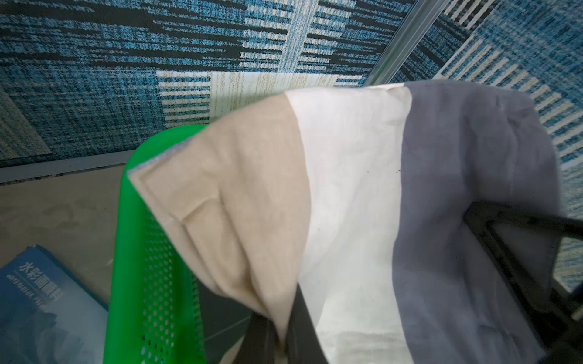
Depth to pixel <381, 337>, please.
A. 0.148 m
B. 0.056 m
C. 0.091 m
A
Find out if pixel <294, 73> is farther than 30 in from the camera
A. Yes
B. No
B
